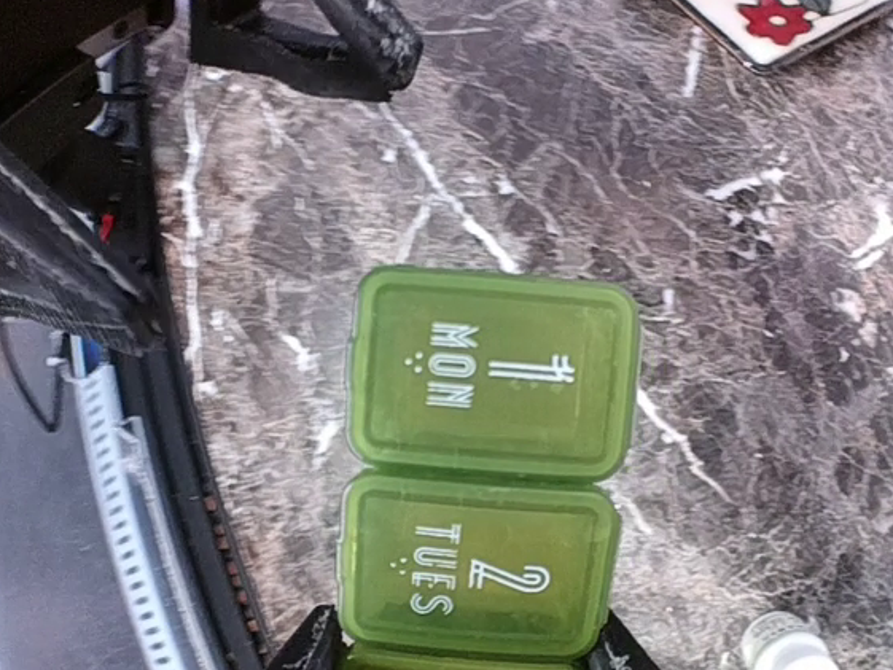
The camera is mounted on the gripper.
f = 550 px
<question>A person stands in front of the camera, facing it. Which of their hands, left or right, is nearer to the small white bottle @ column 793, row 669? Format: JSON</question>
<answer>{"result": "left"}</answer>
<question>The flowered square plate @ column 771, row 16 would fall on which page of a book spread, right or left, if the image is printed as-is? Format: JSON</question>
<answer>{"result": "right"}</answer>
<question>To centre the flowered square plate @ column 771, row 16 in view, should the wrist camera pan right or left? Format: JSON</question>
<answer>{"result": "right"}</answer>
